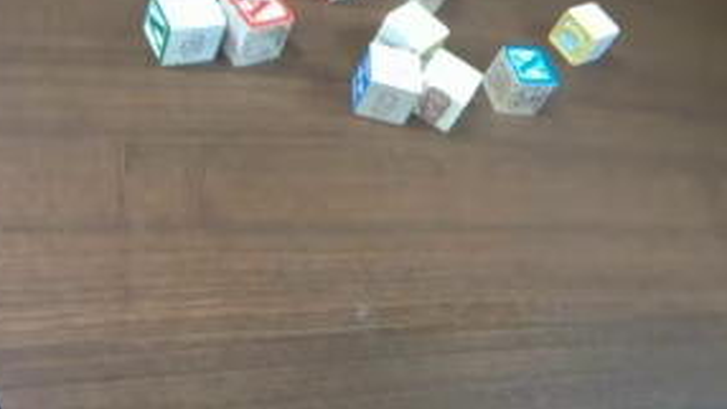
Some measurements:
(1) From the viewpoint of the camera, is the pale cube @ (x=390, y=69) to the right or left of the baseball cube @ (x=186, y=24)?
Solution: right
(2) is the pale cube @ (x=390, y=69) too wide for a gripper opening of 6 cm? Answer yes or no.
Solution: no
